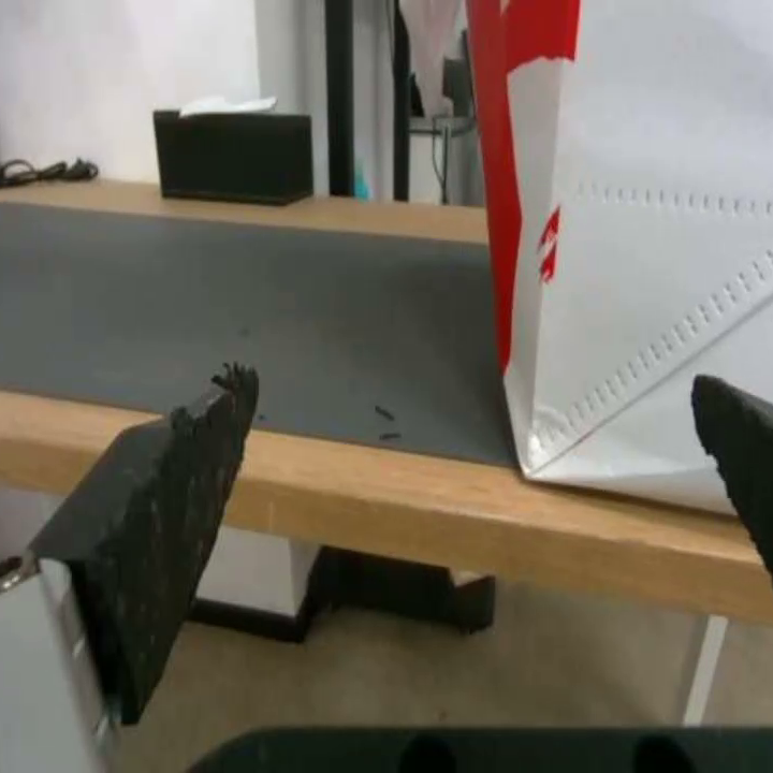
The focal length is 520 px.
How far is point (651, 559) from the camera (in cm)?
23.8
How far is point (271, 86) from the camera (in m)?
0.927
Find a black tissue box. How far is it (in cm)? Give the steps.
Position in the image: (227, 157)
Endpoints: (158, 156), (311, 159)
Size in the image = √((311 - 158)² + (159 - 156)²) = 153 px
Real size ≈ 23.0 cm
Depth = focal length × real size / size in the image = 520 × 23.0 / 153 = 78.2 cm
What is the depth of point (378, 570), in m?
1.310
